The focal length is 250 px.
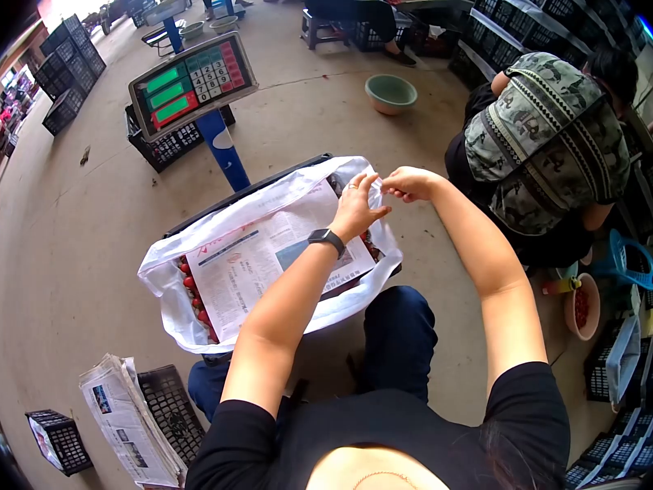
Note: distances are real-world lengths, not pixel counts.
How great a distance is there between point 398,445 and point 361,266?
1.256 ft

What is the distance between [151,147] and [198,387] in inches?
44.76

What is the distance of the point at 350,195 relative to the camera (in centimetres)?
44.9

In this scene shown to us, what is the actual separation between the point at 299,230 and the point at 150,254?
1.179ft

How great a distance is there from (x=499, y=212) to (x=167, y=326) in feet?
2.916

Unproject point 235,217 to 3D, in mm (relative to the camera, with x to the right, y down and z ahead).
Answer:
(-205, -63, 540)

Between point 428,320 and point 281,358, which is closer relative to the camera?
point 281,358

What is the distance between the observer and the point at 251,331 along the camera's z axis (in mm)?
291

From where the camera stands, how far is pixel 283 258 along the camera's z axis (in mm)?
524

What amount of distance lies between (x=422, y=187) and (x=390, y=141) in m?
0.845

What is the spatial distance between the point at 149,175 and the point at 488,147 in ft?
4.771

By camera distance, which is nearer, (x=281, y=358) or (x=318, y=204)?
(x=281, y=358)

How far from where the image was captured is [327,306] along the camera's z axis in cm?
47.4

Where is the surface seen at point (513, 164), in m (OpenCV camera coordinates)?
(0.459, -0.205, 0.470)

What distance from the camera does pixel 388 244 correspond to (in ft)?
1.464

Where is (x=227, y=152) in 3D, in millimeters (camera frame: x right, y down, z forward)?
(-255, -239, 578)

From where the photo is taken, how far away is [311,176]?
567mm

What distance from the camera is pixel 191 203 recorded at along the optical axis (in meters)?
0.956

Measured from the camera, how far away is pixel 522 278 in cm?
25.8

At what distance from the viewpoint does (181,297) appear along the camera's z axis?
18.74 inches
